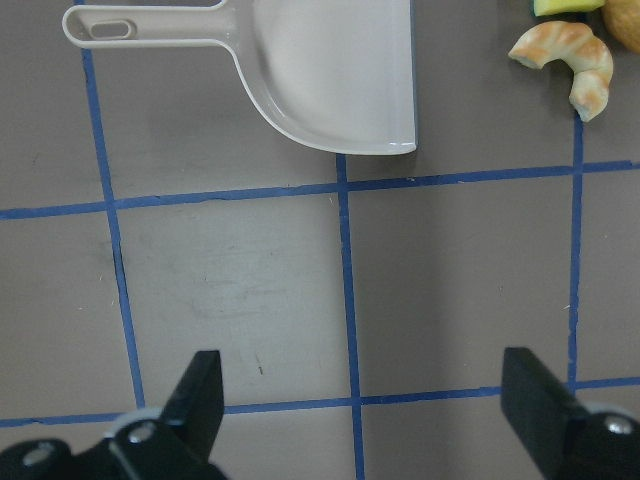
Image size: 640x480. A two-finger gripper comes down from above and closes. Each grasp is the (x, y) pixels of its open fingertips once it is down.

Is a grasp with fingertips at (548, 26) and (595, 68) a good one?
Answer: No

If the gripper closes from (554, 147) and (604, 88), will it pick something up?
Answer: No

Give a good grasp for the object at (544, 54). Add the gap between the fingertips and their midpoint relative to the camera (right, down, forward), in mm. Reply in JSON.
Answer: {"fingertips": [[556, 77], [588, 17]], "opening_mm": 62, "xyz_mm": [233, -183, 446]}

